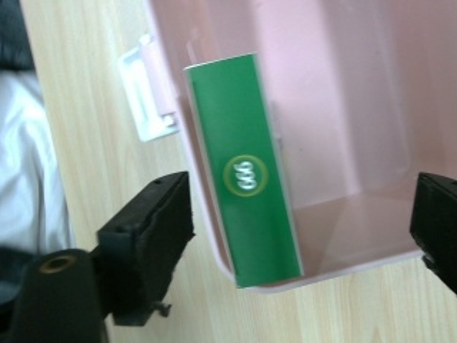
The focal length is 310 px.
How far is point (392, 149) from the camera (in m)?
0.265
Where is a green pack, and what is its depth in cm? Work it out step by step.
Location: (232, 125)
Endpoints: (218, 61), (268, 282)
Size in the image = sqrt((268 - 218)^2 + (282 - 61)^2) = 227 px
Physical size: about 8.3 cm
Distance = focal length * physical size / size in the image = 310 * 8.3 / 227 = 11.3 cm
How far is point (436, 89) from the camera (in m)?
0.217
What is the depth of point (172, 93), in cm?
13.9
